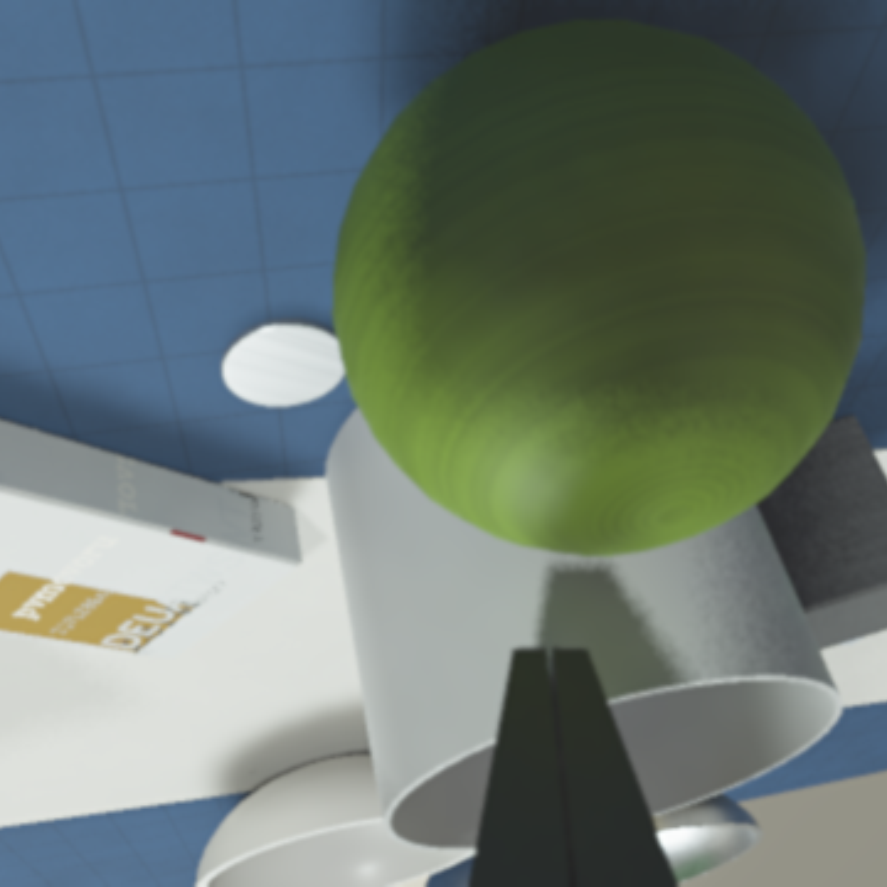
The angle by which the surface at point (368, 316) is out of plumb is 13 deg.
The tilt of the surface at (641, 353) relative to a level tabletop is 36 deg.
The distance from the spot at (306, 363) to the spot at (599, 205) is 0.090m.
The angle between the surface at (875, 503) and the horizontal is 90 deg.
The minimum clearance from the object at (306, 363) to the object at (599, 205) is 0.025m.
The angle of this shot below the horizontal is 34 deg.
